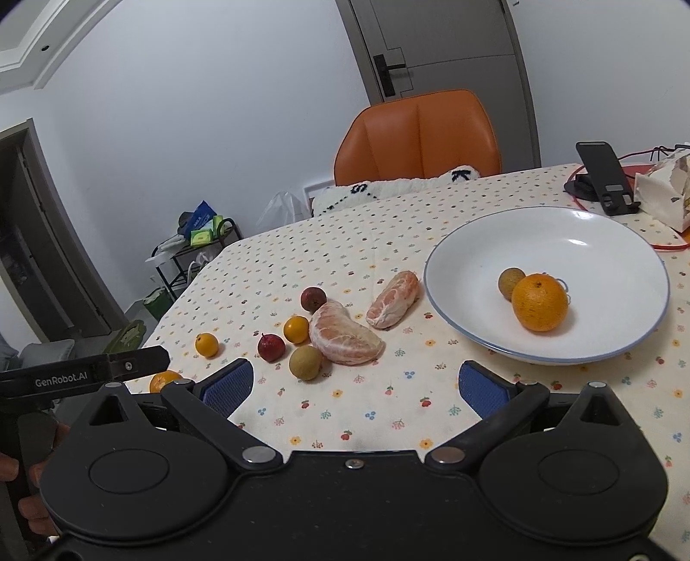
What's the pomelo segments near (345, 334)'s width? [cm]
About 4.0cm.
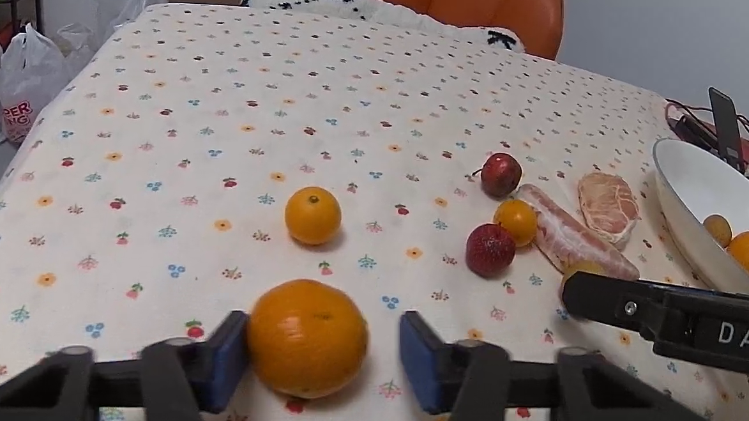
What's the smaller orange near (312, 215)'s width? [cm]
About 2.5cm.
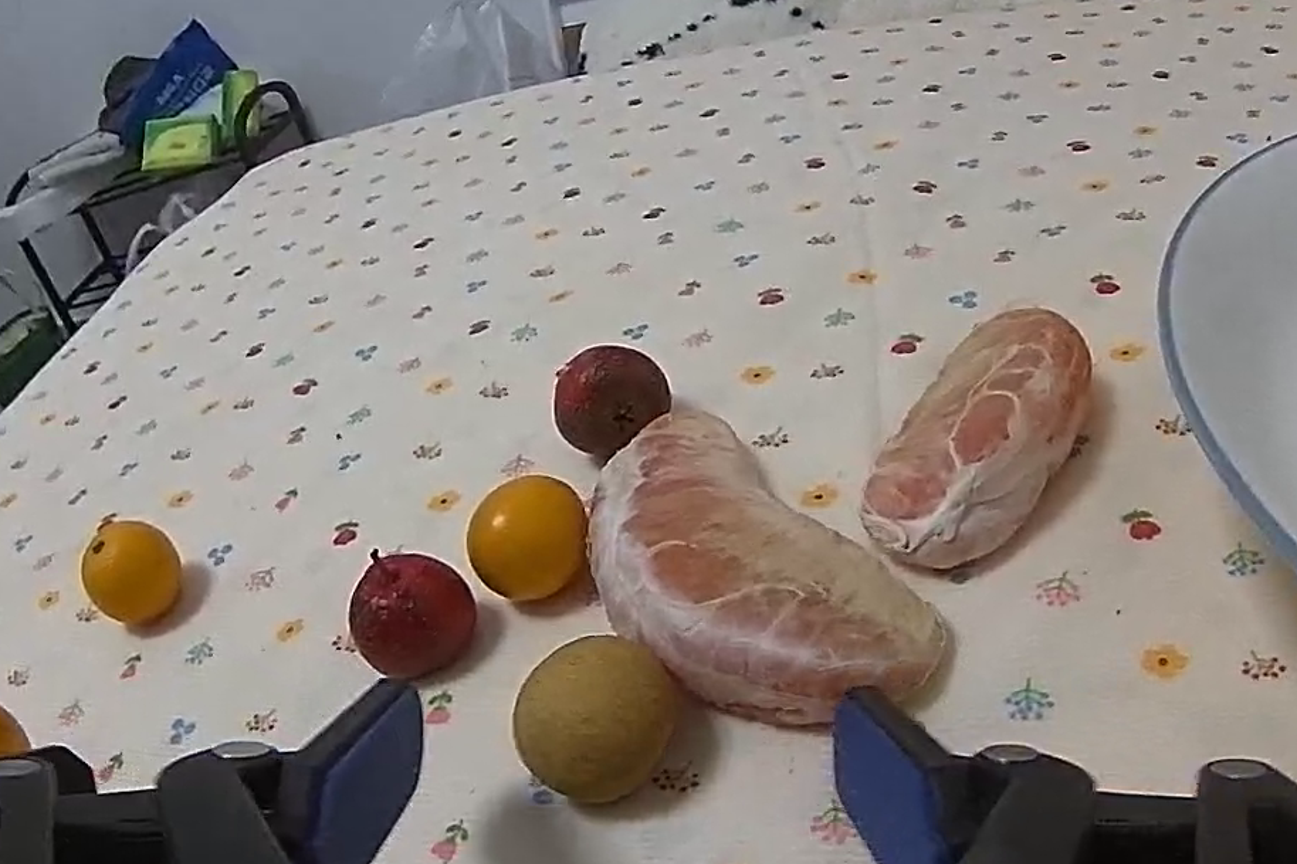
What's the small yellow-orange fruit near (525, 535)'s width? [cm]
About 2.4cm.
